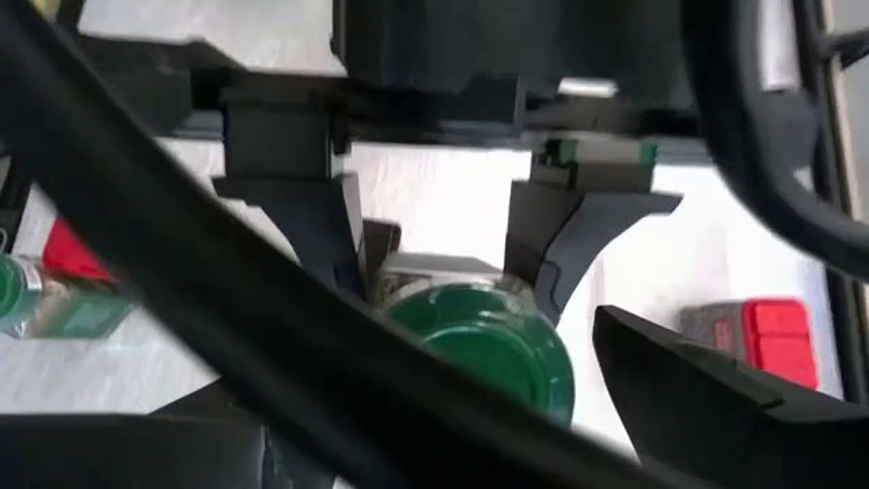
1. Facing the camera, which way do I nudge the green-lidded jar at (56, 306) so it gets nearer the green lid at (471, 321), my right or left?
left
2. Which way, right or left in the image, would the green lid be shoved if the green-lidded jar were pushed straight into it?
right
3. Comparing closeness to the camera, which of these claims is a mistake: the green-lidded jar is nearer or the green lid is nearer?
the green-lidded jar is nearer
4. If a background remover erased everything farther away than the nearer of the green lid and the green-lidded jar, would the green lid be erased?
no
